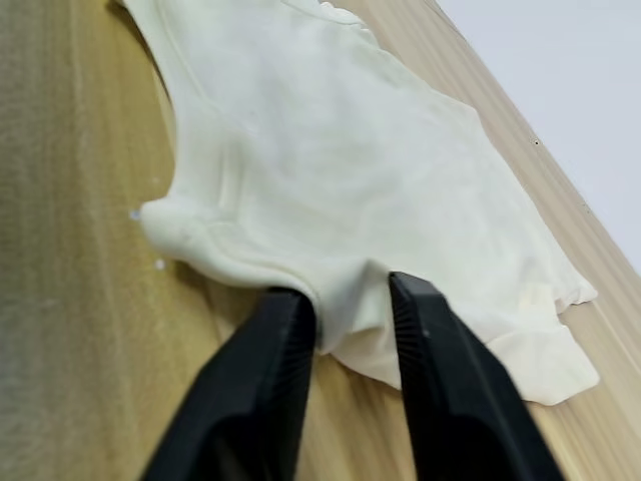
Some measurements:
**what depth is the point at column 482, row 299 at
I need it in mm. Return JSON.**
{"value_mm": 185}

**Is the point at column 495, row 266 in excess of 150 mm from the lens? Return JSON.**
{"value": true}

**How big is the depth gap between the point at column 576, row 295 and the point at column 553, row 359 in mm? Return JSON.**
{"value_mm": 76}

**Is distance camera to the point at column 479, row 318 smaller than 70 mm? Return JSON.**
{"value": false}

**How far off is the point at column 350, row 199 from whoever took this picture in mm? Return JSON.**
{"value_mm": 164}

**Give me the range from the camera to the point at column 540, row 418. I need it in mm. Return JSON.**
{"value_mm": 191}

